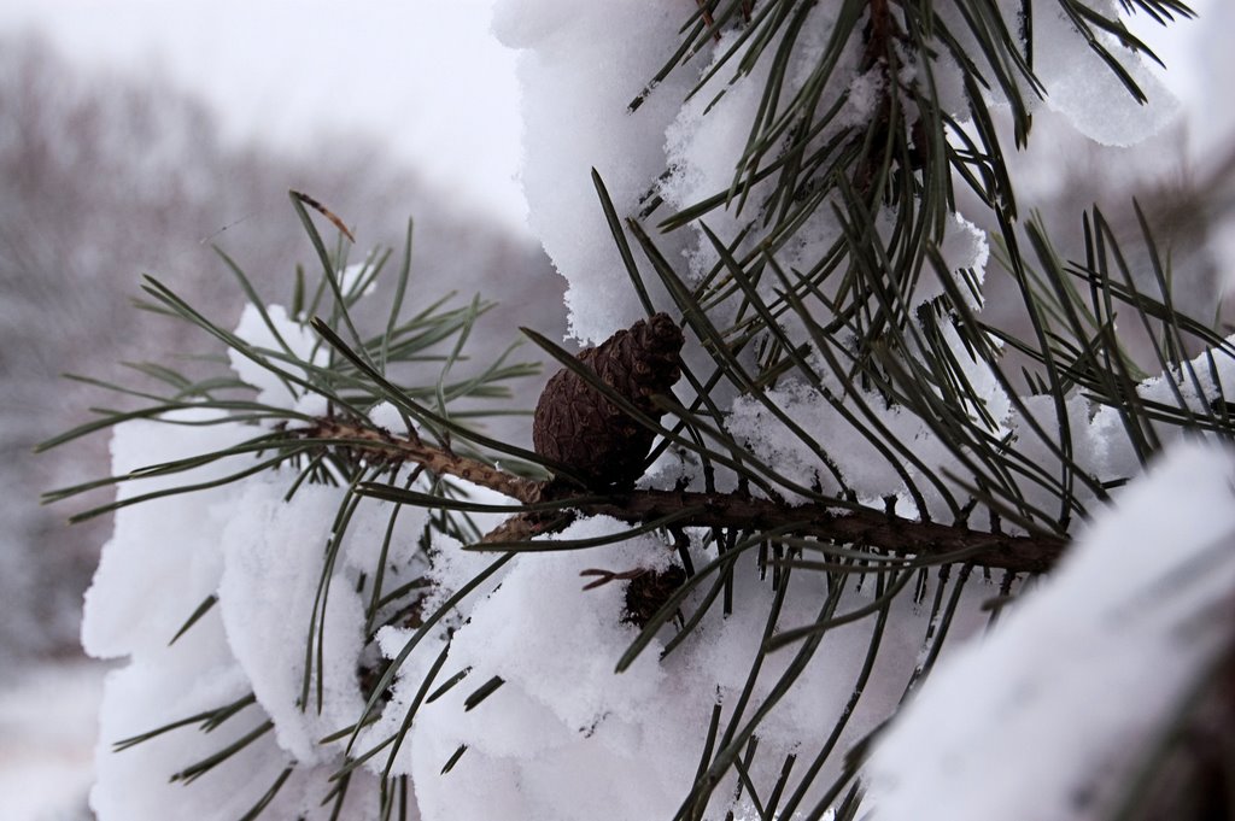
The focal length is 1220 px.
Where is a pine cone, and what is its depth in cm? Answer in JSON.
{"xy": [601, 420], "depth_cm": 28.0}
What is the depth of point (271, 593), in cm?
36.3
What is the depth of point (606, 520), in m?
0.278
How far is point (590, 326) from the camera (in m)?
0.315
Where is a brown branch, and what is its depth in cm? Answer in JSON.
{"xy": [712, 511], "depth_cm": 27.3}
